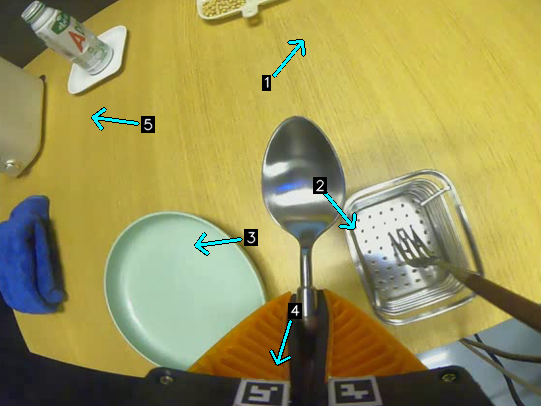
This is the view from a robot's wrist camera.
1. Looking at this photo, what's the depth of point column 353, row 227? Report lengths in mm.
278
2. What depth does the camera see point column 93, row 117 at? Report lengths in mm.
404
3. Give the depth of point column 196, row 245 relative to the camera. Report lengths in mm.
312
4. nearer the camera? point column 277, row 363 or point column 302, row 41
point column 277, row 363
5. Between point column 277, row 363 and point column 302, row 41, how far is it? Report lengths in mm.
366
